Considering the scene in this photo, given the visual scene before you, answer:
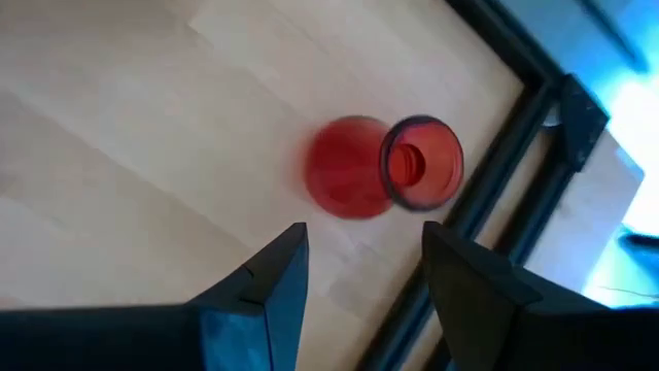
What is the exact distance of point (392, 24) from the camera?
0.254 meters

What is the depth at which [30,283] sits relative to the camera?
189 mm

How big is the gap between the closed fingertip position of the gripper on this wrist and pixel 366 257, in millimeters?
148

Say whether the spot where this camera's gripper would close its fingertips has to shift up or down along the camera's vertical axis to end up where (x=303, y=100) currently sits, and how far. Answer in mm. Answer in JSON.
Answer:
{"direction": "up", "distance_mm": 77}

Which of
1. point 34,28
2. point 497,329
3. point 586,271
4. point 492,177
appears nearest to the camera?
point 497,329

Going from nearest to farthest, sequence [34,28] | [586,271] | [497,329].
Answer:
[497,329] → [34,28] → [586,271]

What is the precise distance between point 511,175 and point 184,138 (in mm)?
254

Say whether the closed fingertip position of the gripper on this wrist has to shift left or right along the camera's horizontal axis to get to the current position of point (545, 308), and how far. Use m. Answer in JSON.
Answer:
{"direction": "right", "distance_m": 0.027}

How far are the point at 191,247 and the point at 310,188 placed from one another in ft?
0.286

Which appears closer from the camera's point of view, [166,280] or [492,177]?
[166,280]

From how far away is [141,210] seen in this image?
0.206 meters

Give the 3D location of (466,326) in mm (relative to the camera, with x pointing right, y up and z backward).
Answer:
(32, -32, -76)

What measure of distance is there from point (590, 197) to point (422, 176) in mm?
251

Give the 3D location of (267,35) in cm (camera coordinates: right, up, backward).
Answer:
(-4.2, 10.1, -22.7)

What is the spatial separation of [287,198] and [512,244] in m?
0.191

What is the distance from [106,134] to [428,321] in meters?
0.256

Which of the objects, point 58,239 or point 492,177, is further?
point 492,177

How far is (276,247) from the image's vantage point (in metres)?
0.086

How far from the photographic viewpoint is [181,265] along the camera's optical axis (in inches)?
8.40

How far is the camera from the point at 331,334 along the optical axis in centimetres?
24.4

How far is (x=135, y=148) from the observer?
0.670ft

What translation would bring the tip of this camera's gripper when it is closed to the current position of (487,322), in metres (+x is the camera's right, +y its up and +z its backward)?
(0.022, -0.010, 0.041)

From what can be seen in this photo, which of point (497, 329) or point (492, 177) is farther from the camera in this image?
point (492, 177)

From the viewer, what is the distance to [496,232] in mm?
281

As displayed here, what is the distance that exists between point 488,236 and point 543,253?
60mm

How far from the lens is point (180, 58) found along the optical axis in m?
0.211

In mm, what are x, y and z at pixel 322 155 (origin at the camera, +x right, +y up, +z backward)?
(-4, 19, -223)
